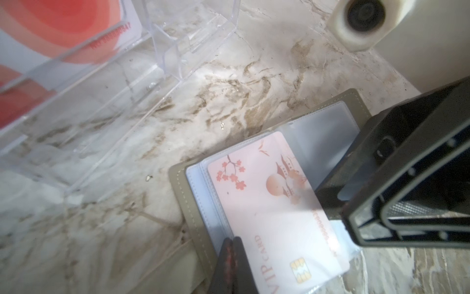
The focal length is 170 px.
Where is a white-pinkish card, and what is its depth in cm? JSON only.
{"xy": [275, 213], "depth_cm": 9.7}
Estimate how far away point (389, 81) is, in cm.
24.9
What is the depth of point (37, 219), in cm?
7.9
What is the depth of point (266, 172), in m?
0.103
